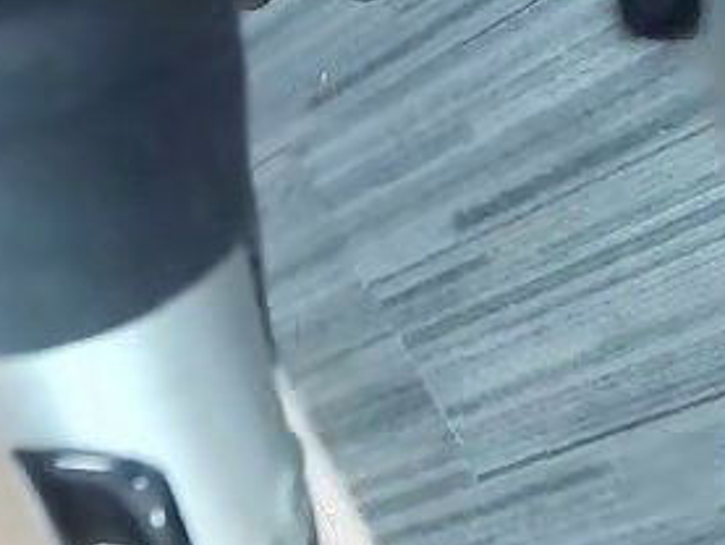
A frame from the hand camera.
Please compute the straight-line distance between the surface at 218,237 and the grey striped carpet at pixel 584,169. [millimeters] -> That's roughly 593 mm.
depth from camera for the grey striped carpet at pixel 584,169
[millimeters] -> About 616 mm.
Say which is nearer to the lens: the surface at 218,237 or the surface at 658,258. -> The surface at 218,237 is in front.
From the camera, how far is the surface at 231,239? [millimeters] -> Maybe 57 mm.
How far from the camera would you say the surface at 441,119 is? [millimeters] -> Around 635 mm.
